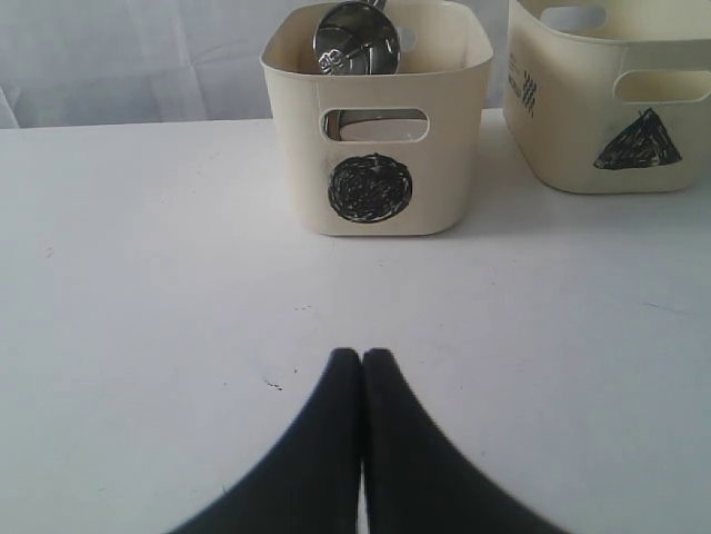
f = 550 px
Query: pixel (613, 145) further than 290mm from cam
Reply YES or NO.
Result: YES
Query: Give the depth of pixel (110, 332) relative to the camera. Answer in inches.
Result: Somewhere near 15.2in.
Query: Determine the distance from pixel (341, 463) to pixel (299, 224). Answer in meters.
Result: The distance is about 0.423m.
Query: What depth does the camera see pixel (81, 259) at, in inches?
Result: That's 18.2in.
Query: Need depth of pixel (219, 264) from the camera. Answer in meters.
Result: Around 0.448m.
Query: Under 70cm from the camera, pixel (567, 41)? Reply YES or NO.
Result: YES
